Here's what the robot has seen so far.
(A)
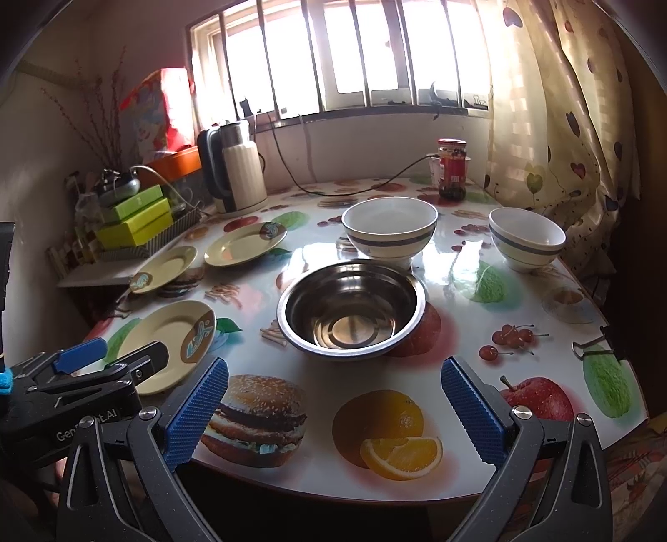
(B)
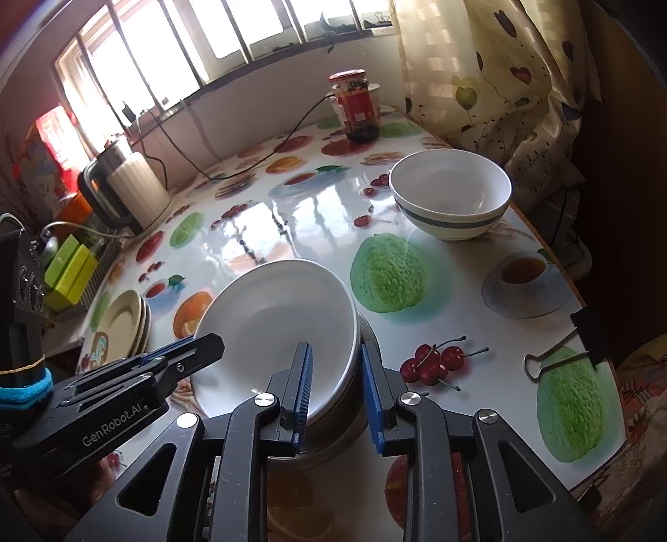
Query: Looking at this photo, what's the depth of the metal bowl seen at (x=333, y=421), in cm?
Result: 11.5cm
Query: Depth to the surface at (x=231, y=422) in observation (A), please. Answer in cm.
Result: 17.1cm
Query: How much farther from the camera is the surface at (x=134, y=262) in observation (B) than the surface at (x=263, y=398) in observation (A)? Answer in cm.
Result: 22.7cm
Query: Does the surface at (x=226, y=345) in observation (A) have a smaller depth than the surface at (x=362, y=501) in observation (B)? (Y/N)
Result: N
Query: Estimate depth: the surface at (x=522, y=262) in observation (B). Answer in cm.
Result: 18.7cm
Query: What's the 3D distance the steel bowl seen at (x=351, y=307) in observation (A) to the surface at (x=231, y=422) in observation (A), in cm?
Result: 16.0cm
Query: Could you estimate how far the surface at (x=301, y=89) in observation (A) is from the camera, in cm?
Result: 61.4cm
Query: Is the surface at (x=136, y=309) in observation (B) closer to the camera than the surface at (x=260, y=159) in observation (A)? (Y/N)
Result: Y
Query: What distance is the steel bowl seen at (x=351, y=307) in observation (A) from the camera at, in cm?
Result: 26.1cm
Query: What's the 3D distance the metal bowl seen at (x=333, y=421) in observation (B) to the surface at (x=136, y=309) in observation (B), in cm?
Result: 29.3cm
